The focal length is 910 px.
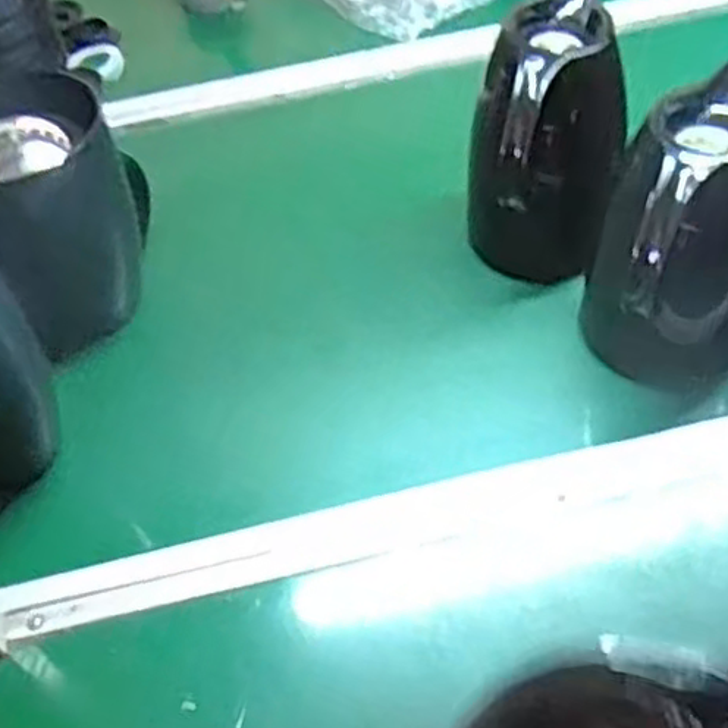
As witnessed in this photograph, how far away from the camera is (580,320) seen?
2.453 ft

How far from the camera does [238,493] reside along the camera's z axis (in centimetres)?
74.8

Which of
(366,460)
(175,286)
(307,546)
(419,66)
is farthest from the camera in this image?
(419,66)

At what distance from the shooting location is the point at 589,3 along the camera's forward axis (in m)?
0.697

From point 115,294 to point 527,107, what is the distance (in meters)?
0.366

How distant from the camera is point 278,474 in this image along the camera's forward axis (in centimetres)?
74.8

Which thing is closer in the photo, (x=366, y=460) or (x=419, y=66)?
(x=366, y=460)

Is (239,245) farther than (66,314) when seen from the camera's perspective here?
Yes

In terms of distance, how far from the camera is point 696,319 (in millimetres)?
659

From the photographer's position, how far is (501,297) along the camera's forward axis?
788 mm

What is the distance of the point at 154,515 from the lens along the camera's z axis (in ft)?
2.450

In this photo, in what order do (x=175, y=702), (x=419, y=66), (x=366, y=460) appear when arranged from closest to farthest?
1. (x=175, y=702)
2. (x=366, y=460)
3. (x=419, y=66)

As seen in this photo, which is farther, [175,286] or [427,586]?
[175,286]

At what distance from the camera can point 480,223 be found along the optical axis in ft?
2.594

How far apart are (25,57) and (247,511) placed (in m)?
0.560

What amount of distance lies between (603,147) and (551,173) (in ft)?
0.142

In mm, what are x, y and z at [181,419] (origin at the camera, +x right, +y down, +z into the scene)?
(-153, 47, 763)

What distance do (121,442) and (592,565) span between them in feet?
1.284

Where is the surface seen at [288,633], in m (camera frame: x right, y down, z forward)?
(-0.052, 0.183, 0.604)

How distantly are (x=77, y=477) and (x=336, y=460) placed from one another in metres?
0.213

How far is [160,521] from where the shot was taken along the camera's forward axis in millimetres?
747

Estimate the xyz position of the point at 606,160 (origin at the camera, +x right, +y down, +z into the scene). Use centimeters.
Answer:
(18.7, -15.4, 71.0)

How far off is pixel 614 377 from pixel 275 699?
14.38 inches
